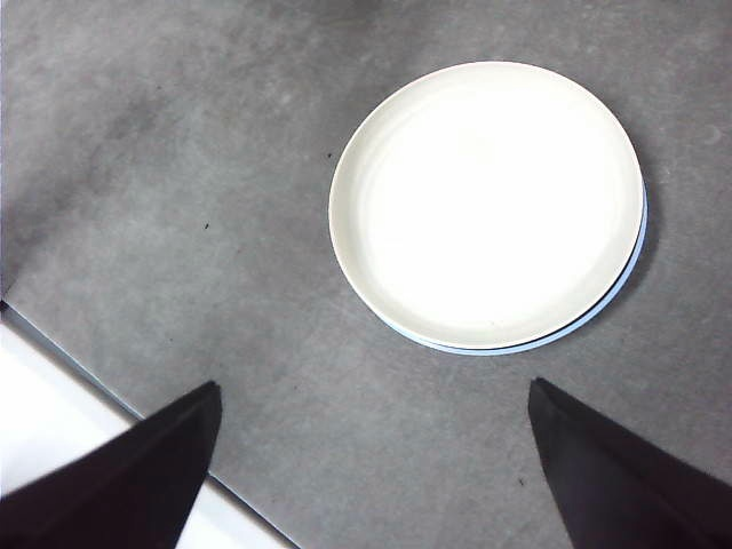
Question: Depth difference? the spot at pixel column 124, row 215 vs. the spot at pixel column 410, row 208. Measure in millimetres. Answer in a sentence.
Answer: Along the optical axis, the spot at pixel column 124, row 215 is offset behind the spot at pixel column 410, row 208 by 85 mm.

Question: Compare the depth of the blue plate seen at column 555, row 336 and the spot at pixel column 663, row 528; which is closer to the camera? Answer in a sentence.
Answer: Between the blue plate seen at column 555, row 336 and the spot at pixel column 663, row 528, the one more in the foreground is the spot at pixel column 663, row 528.

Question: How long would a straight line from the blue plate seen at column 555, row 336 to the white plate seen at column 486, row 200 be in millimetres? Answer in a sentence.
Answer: A straight line from the blue plate seen at column 555, row 336 to the white plate seen at column 486, row 200 would be 111 mm long.

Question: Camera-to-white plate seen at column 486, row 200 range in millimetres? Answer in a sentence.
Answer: The distance from the camera to the white plate seen at column 486, row 200 comes out to 370 mm.

